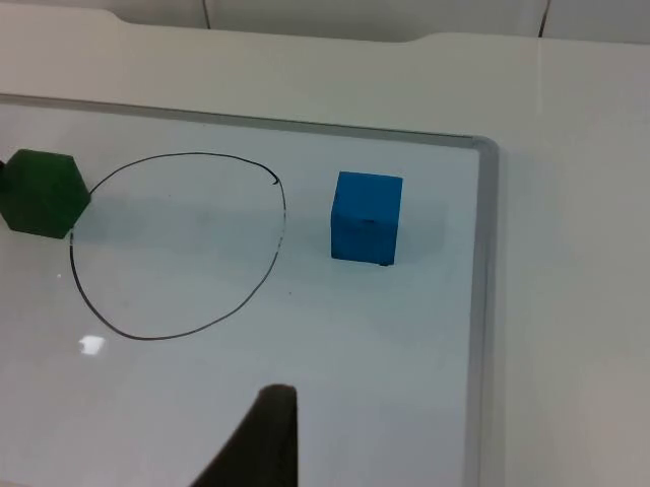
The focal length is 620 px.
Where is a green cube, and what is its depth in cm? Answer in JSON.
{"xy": [41, 193], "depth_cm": 47.9}
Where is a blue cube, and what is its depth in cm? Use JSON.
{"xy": [366, 216], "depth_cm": 43.9}
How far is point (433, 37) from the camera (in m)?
0.69
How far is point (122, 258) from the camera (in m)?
0.49
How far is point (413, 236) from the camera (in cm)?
49.3
